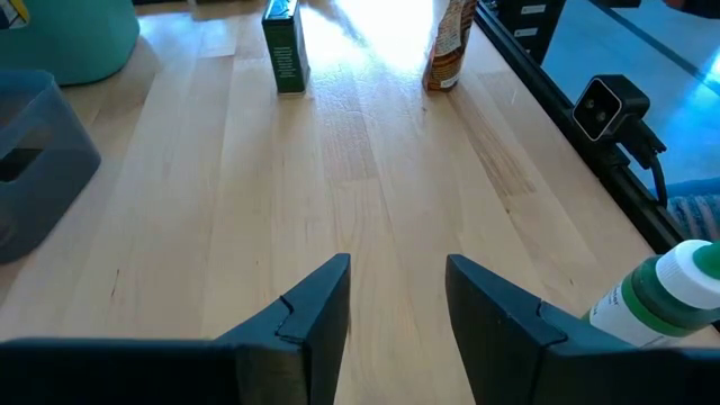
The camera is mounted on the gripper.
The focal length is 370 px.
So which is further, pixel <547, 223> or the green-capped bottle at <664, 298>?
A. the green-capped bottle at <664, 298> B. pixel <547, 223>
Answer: B
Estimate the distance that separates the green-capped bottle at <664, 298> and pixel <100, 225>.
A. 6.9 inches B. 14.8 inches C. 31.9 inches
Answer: B
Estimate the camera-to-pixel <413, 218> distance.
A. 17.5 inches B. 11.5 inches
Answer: B
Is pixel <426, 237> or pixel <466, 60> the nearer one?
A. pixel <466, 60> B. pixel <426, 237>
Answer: B
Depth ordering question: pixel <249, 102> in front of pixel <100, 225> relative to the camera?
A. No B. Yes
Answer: A
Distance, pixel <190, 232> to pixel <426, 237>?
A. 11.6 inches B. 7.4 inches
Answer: B
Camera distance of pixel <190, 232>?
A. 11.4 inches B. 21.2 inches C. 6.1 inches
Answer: A
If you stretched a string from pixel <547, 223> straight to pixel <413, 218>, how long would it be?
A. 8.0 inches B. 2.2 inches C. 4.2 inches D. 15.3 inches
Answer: C
